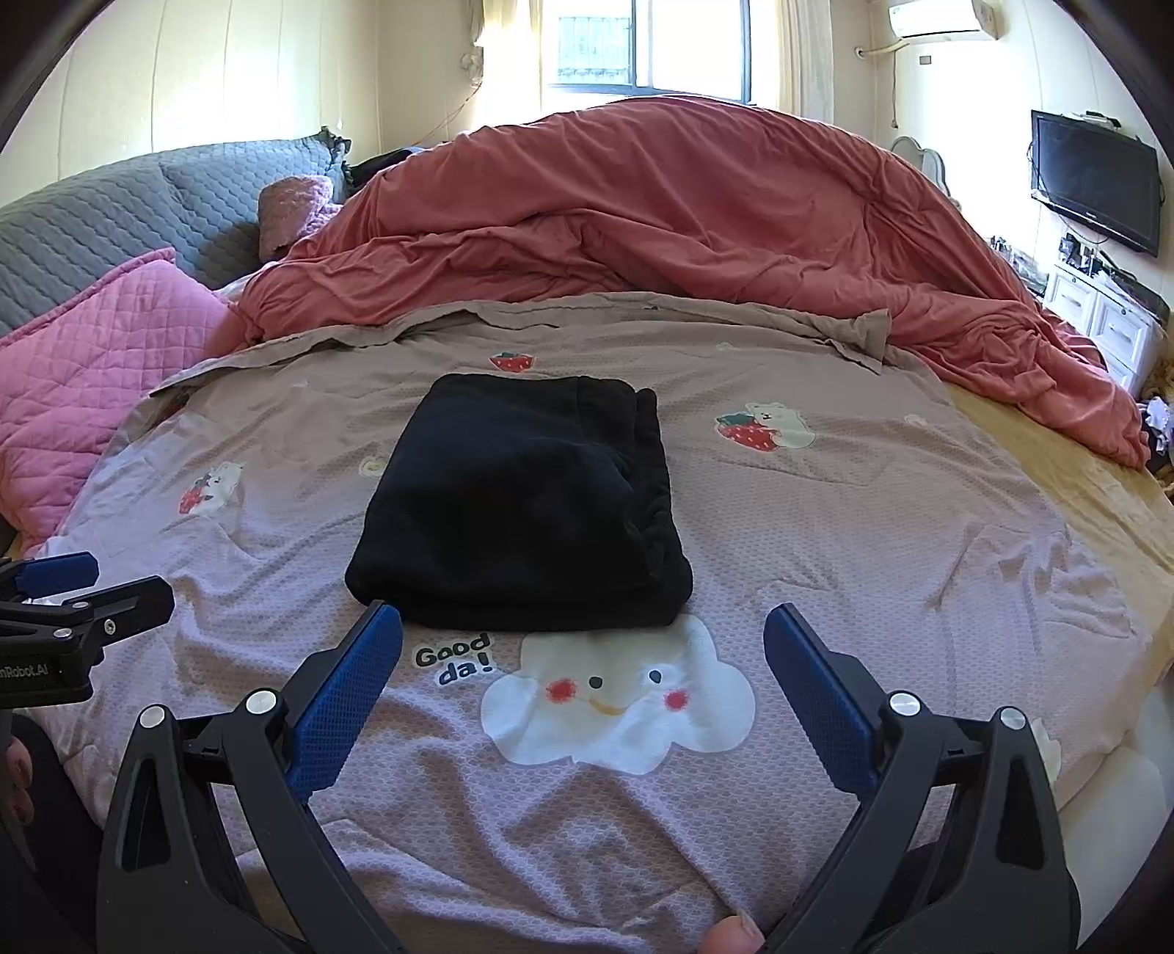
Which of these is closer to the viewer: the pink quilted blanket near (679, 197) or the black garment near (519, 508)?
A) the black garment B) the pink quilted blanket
A)
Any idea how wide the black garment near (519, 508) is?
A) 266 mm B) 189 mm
B)
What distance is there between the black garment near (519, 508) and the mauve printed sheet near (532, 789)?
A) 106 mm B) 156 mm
B)
